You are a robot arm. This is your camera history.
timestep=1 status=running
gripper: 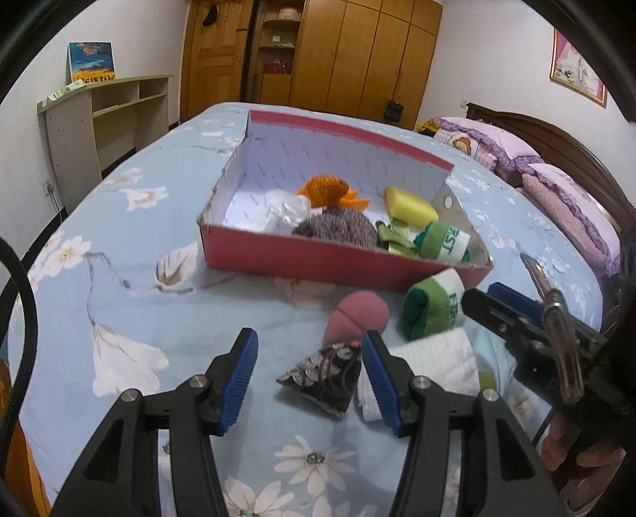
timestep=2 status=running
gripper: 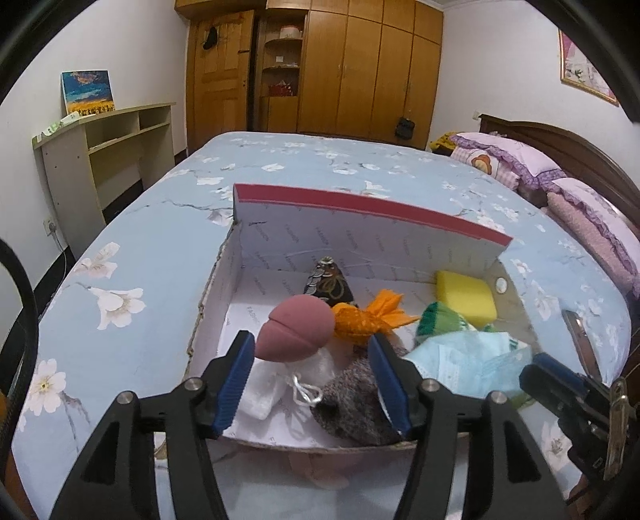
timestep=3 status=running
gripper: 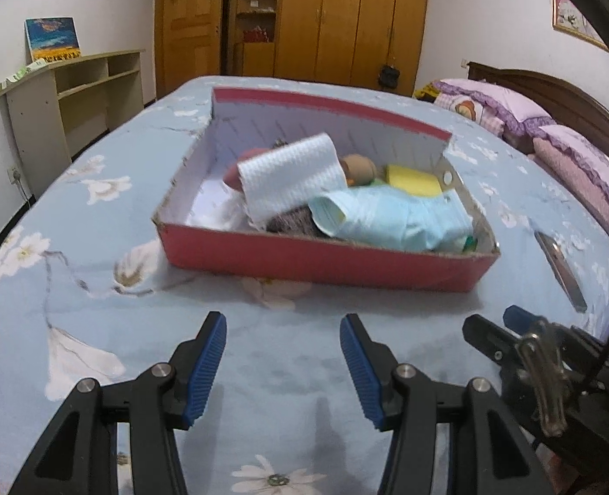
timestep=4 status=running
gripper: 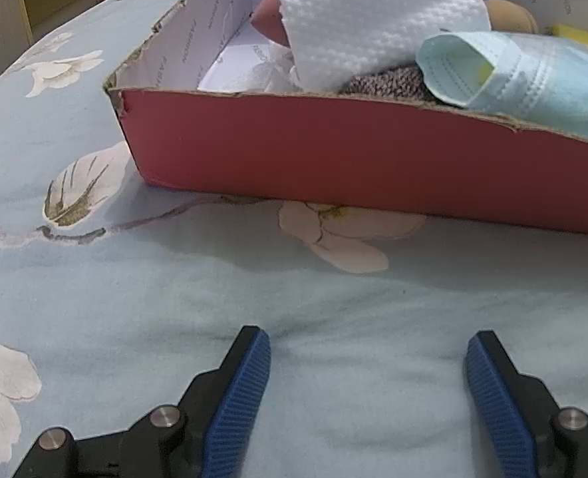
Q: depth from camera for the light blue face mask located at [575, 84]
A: 10.0 cm
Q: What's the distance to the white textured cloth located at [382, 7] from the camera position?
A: 12.8 cm
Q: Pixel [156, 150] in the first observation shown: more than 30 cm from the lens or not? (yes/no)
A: Yes
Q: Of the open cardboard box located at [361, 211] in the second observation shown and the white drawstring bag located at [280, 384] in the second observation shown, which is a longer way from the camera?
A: The open cardboard box
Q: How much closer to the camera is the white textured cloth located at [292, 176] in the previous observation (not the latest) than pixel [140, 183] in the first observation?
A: 7.1 cm
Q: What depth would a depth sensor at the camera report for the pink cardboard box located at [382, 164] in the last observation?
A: 12.5 cm
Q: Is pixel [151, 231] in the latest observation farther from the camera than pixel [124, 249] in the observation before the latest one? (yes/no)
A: No
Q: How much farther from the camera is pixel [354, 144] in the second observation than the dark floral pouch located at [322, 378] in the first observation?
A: 90.2 cm
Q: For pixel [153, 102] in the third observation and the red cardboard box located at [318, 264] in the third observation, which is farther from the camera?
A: Pixel [153, 102] in the third observation
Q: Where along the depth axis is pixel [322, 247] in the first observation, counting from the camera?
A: 17.3 cm
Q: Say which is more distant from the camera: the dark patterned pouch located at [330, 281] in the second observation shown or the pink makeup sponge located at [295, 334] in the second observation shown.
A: The dark patterned pouch
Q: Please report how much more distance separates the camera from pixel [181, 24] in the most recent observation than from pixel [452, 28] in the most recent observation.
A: 3.6 cm
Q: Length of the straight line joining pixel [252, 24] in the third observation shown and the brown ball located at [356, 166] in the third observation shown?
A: 319.3 cm
